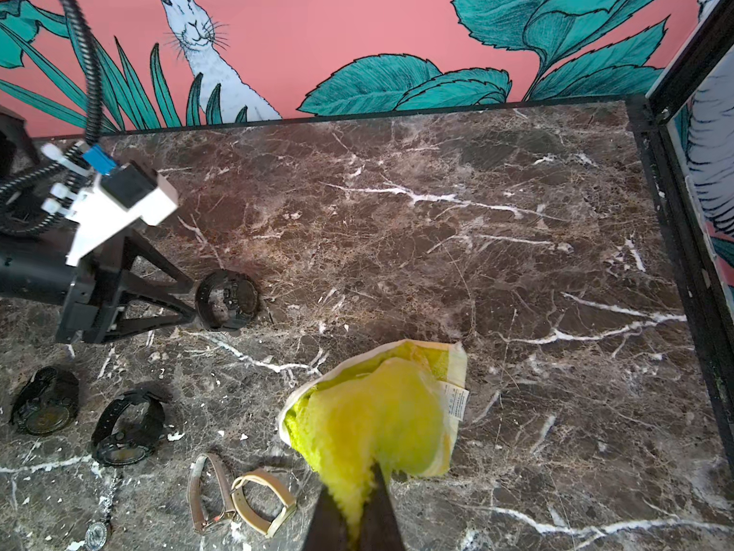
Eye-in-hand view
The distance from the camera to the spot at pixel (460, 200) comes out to 44.2 cm.
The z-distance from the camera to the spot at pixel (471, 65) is 48.0 cm.
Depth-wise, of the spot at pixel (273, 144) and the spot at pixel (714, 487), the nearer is the spot at pixel (714, 487).
